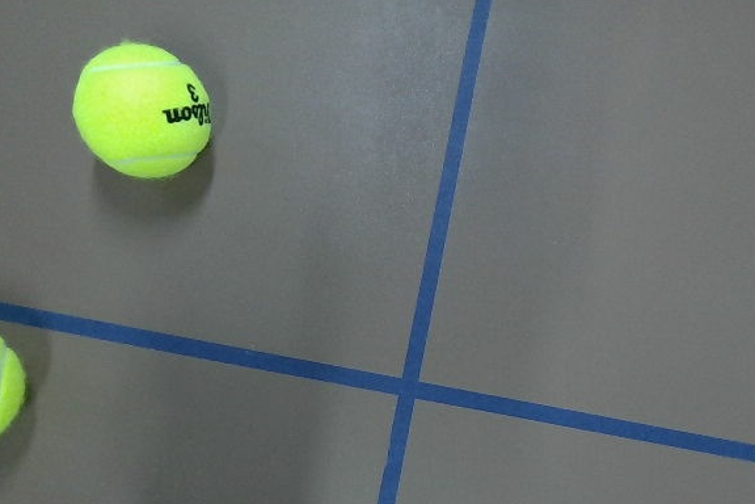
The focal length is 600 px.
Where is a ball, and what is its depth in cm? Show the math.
Pixel: (140, 105)
Edge pixels: (104, 162), (178, 60)
Size in the image = √((178 − 104)² + (162 − 60)²) = 126 px
Real size ≈ 6.6 cm
Distance from the camera = focal length × real size / size in the image = 600 × 6.6 / 126 = 31.4 cm
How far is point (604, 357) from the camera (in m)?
0.37
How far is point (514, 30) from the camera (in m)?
0.39
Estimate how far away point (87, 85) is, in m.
0.30
